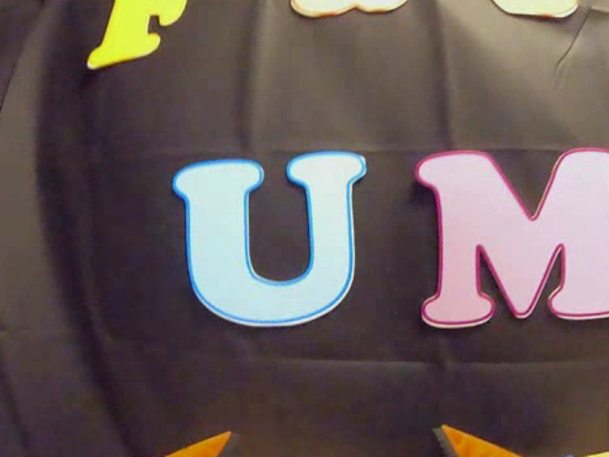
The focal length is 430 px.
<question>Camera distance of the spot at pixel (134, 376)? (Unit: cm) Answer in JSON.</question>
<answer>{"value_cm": 72.1}</answer>
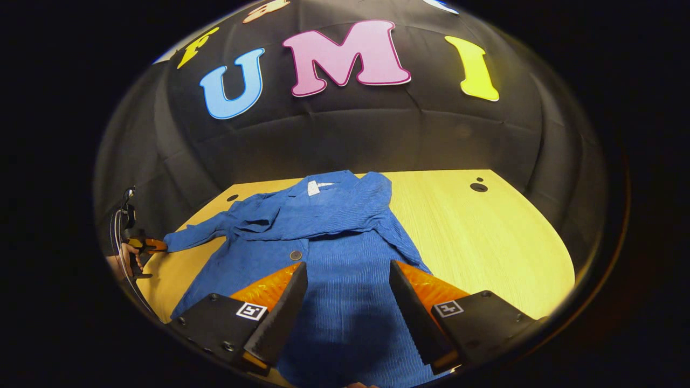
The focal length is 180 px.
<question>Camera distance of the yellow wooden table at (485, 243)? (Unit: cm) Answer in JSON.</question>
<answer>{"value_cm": 22.5}</answer>
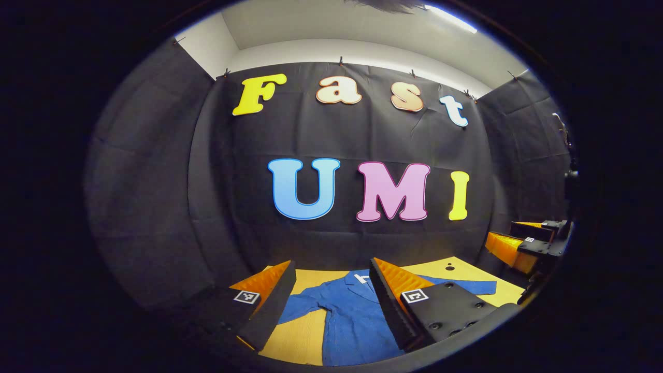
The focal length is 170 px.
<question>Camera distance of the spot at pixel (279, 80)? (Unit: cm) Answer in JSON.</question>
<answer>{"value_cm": 69.1}</answer>
